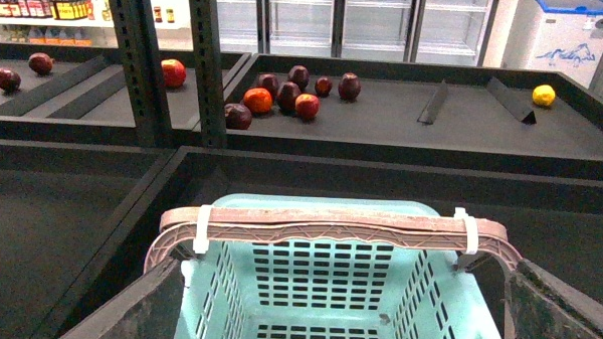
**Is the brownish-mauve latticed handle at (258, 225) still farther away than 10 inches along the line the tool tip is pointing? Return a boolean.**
False

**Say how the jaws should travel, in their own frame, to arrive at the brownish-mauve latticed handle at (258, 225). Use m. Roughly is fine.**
0.04 metres left, 0.10 metres down, 0.16 metres forward.

